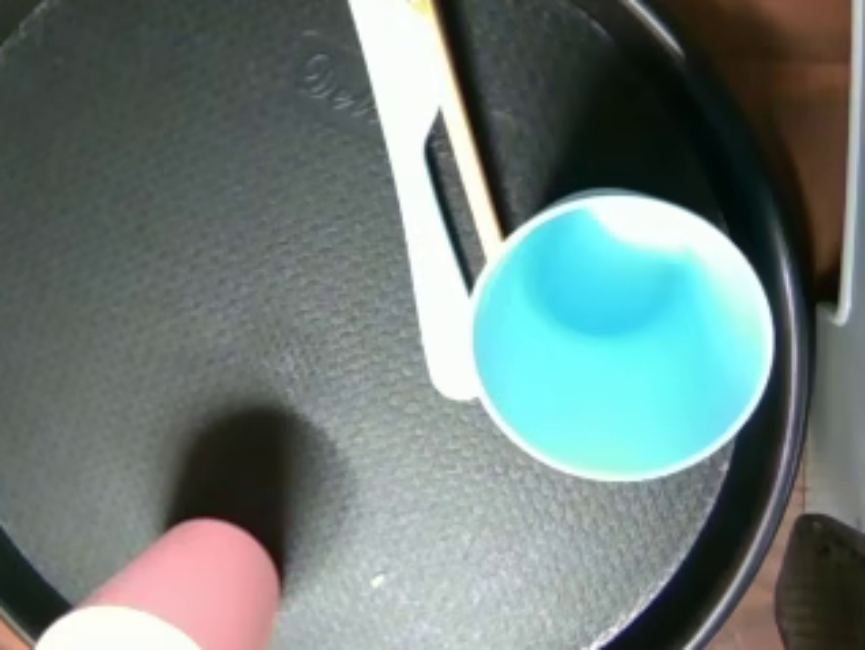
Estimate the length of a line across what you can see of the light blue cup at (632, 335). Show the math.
Physical size ~ 7.7 cm
Opposite edges: (474, 335), (773, 335)
Size in the image = 773 - 474 = 299 px
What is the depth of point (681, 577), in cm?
32.1
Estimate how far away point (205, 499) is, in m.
0.37
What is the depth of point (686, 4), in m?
0.28
